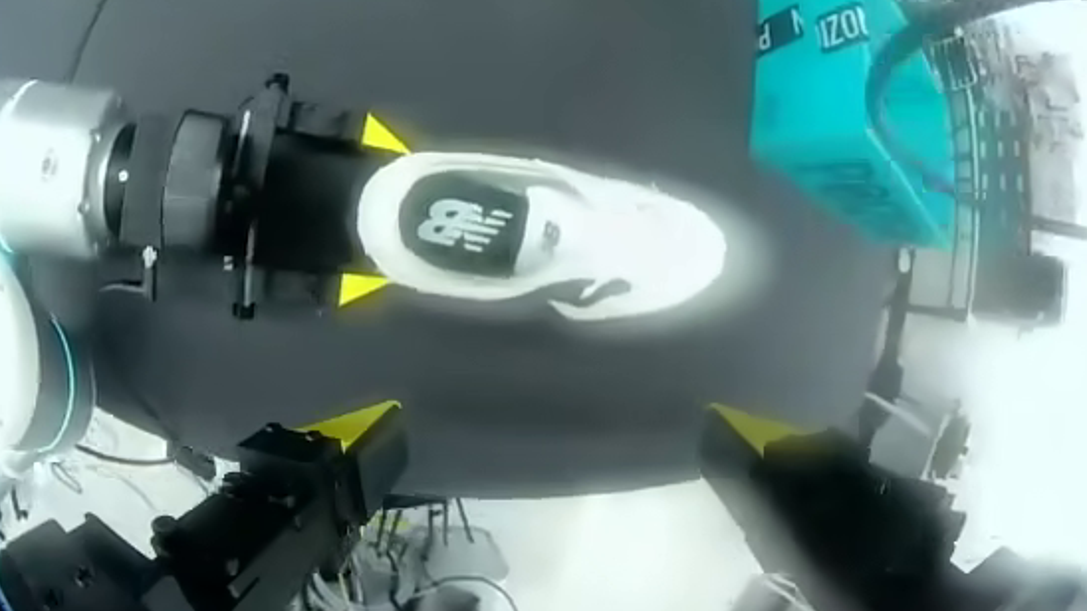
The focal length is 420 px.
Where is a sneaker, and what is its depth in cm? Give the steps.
Location: (574, 235)
Edge pixels: (529, 297), (553, 164)
Span in the image = sqrt((553 - 529)**2 + (297 - 164)**2) = 135 px
Actual span ~ 7.8 cm
Distance = focal length * actual span / span in the image = 420 * 7.8 / 135 = 24.3 cm
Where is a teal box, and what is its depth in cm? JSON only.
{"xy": [832, 96], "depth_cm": 32.2}
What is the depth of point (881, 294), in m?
0.632
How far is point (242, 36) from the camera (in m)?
0.214
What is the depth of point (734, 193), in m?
0.421
